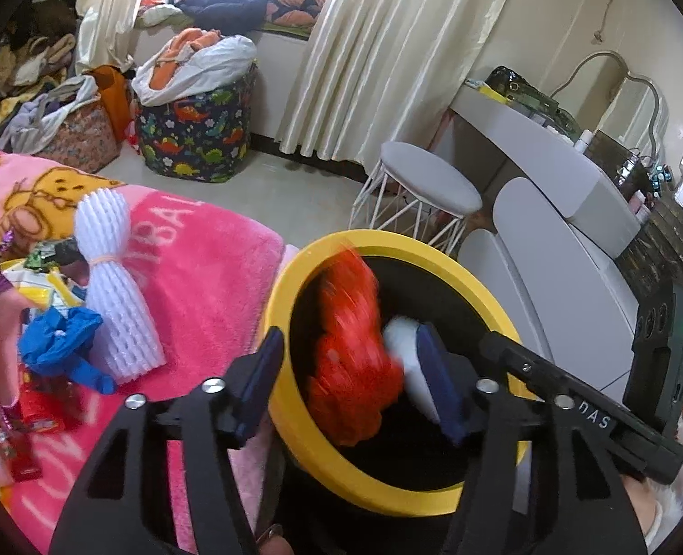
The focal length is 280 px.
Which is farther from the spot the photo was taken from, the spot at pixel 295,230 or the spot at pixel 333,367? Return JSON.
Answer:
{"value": "spot at pixel 295,230"}
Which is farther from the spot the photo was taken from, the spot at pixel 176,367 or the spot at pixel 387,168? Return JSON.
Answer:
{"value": "spot at pixel 387,168"}
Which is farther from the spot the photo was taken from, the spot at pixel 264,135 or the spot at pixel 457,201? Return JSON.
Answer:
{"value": "spot at pixel 264,135"}
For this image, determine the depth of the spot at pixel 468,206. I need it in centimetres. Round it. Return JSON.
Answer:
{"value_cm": 70}
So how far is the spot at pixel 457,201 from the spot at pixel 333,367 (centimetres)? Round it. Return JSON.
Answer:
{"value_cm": 66}
